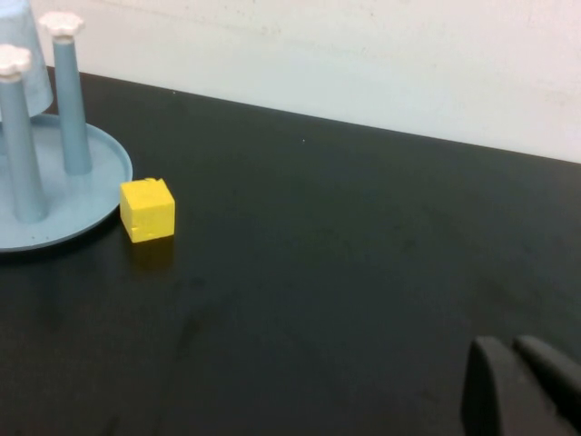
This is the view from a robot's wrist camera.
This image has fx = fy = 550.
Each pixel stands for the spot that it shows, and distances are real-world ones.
**Measure how far point (96, 212) and point (253, 376) are from each other. Use a full sentence.**
The actual distance between point (96, 212) and point (253, 376) is close to 15.9 centimeters.

**Measure how far point (471, 85) and point (157, 213) are from each other. Use a full sentence.**
The actual distance between point (471, 85) and point (157, 213) is close to 32.9 centimeters.

**Measure how far point (301, 387) and point (409, 19) are from each other. Use a full sentence.**
The actual distance between point (301, 387) and point (409, 19) is close to 33.9 centimeters.

**Is point (66, 153) nearer than 60 centimeters to the camera or not?**
yes

**i need the depth for point (409, 19)
Use a full sentence.**
The camera is separated from point (409, 19) by 48.1 centimeters.

